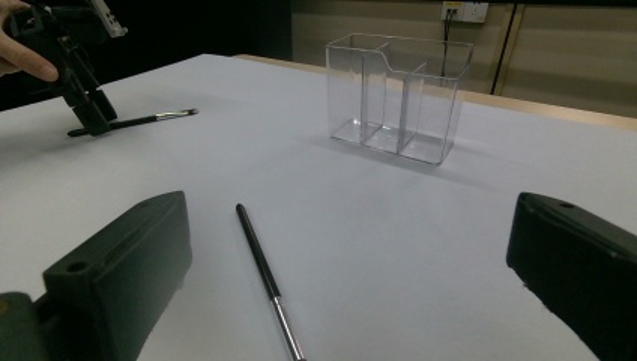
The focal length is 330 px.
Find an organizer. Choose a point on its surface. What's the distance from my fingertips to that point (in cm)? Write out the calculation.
Where the fingertips would meet: at (343, 204), depth: about 11.2 cm
Organizer: at (397, 77), depth: about 29.1 cm
Ahead = object depth - fingertip depth = 29.1 - 11.2 = 17.9 cm
Right of the fingertips: about 6.3 cm
Down from the fingertips: about -10.1 cm
Total distance = sqrt(ahead^2 + right^2 + down^2) = sqrt(17.9^2 + 6.3^2 + (-10.1)^2) = 21.5 cm
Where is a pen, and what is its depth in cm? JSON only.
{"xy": [253, 241], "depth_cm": 23.6}
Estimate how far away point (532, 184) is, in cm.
28.4
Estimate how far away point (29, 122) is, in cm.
44.0
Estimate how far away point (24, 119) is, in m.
0.447
